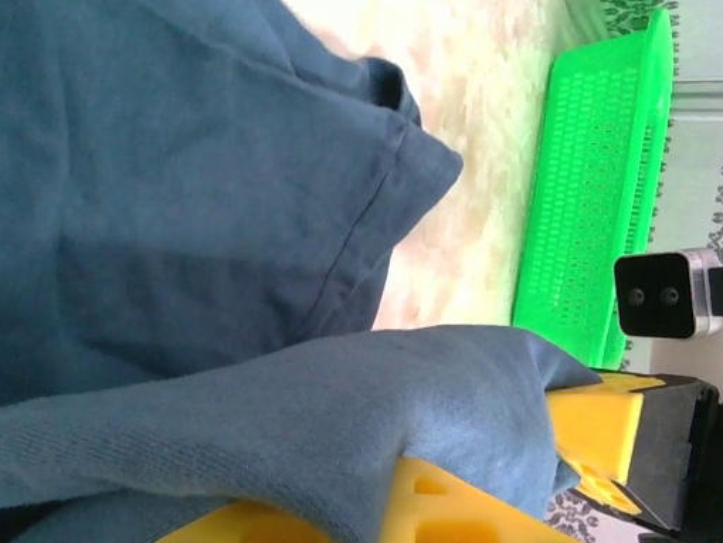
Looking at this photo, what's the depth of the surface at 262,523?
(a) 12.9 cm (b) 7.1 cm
(b)
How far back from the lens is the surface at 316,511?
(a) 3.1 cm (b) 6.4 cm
(b)
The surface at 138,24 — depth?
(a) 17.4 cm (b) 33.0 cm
(a)
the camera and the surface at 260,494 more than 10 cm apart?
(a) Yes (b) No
(b)
